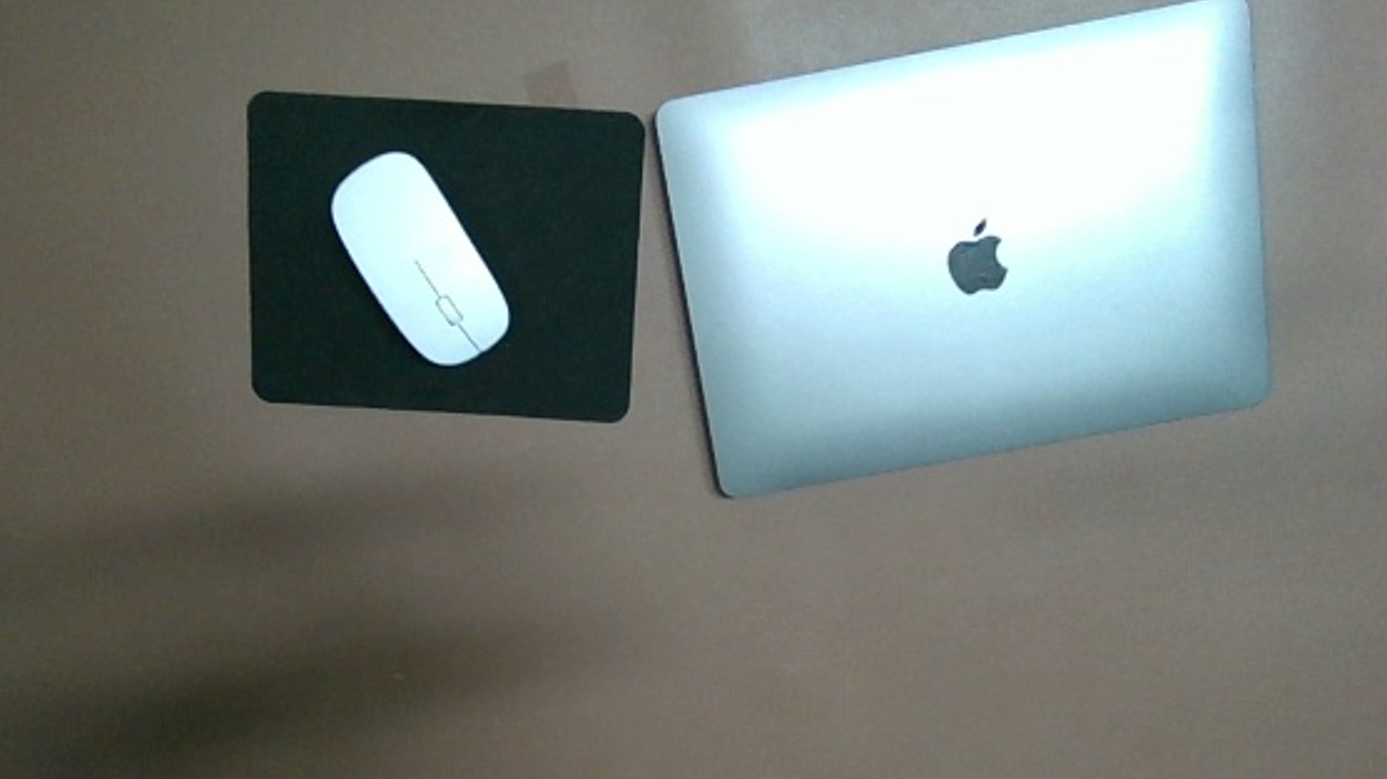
Teleop here, how wide is the silver-grey laptop so I can set the jaws? (Unit: centimeters) Digits only.
Answer:
20.9
So how long's the silver-grey laptop? (Unit: centimeters) Digits only.
Answer:
30.2
